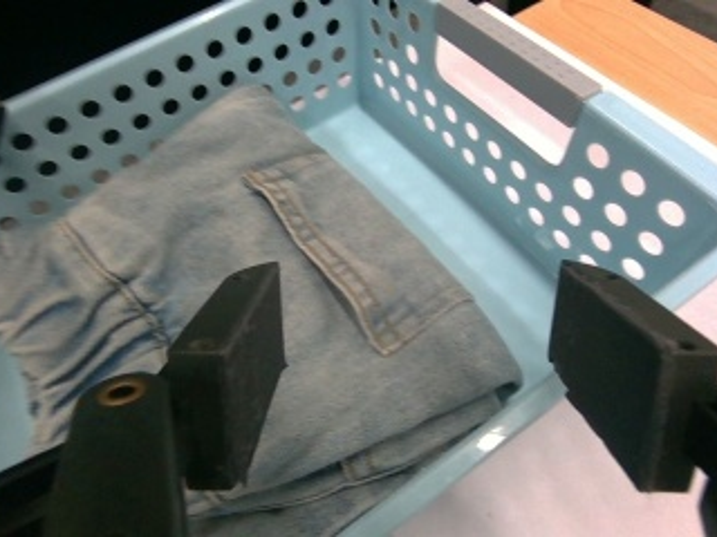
For this image, determine the depth of pixel (x=45, y=327). Use cm. Answer: 16.9 centimeters
please estimate depth for pixel (x=444, y=462)
Use cm. Answer: 10.5 centimeters
What's the length of the vector from the pale blue perforated basket located at (x=617, y=202) to pixel (x=231, y=385)? Use cm. Answer: 14.5 centimeters
I want to know how far the pale blue perforated basket located at (x=617, y=202) is from the camera. Use cm. Answer: 16.2 centimeters
Depth estimate for pixel (x=641, y=108), please. Use cm. Answer: 25.7 centimeters
